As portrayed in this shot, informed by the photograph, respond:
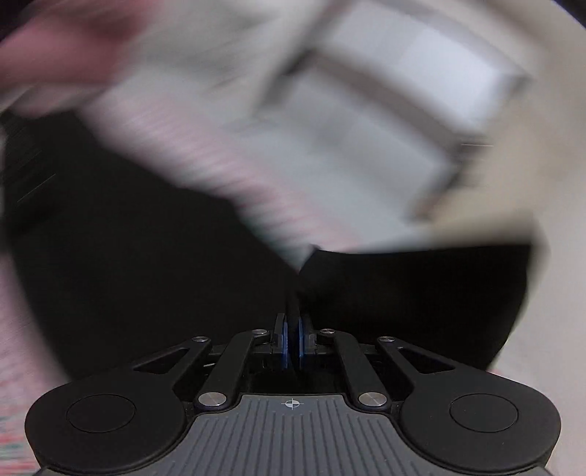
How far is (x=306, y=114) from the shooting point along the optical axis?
2.092m

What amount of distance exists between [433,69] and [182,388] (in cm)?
235.5

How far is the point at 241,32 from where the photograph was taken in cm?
125.7

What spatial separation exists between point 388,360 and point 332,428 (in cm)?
3.5

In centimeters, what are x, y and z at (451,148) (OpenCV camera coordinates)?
(118.3, -77.3, 167.7)

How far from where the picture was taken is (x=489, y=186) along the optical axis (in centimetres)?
199.7

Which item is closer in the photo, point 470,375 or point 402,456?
point 402,456

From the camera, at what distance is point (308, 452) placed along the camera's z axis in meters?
0.041

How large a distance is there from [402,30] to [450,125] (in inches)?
36.10

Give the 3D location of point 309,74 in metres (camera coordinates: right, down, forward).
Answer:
(0.130, -1.541, 1.985)

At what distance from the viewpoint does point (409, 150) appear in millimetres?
1817

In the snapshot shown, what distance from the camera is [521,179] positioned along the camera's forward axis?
1.823 m

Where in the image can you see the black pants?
(403, 293)

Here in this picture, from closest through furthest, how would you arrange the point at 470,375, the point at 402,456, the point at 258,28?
1. the point at 402,456
2. the point at 470,375
3. the point at 258,28

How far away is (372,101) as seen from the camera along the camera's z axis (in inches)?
72.30

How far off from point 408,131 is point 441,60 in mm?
721

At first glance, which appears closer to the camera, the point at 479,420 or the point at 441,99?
the point at 479,420

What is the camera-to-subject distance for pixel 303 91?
2049 mm
